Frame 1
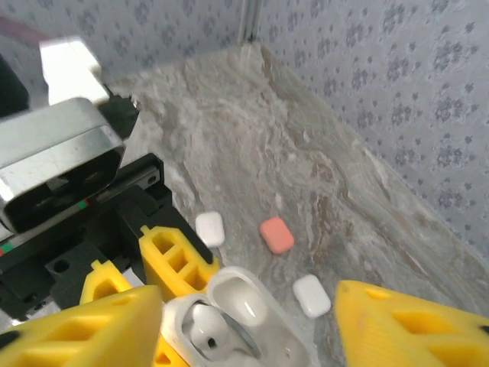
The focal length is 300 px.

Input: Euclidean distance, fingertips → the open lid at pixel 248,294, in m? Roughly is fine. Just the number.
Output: 0.03
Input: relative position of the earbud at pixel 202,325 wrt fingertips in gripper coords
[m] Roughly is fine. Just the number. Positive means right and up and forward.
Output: (-0.02, -0.03, 0.01)
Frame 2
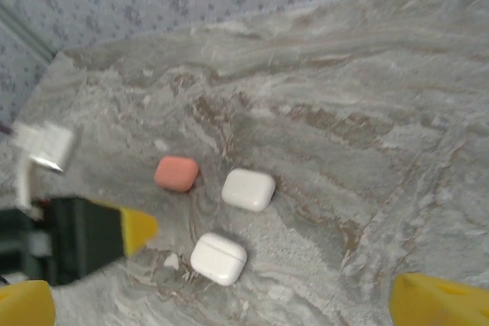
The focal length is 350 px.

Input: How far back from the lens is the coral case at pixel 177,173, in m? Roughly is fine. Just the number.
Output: 0.44
